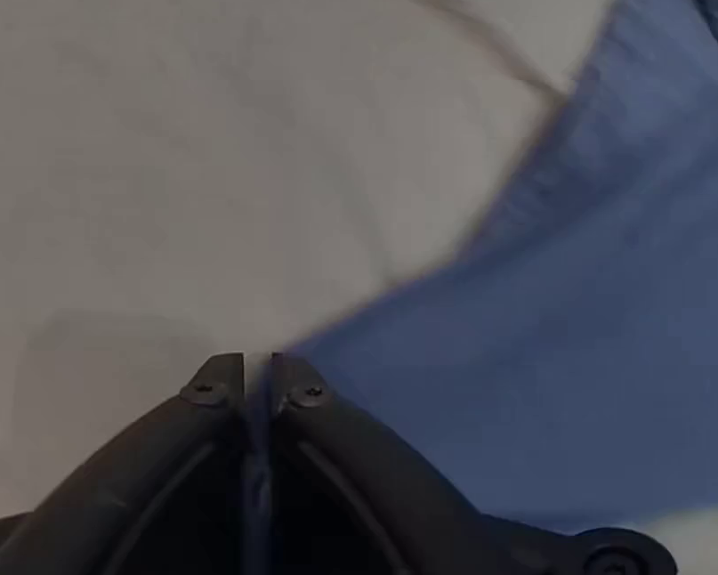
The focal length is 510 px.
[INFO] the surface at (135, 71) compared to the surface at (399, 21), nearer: surface at (135, 71)
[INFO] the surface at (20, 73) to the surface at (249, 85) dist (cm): 7
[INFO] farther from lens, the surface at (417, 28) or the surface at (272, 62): surface at (417, 28)
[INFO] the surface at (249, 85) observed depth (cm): 14
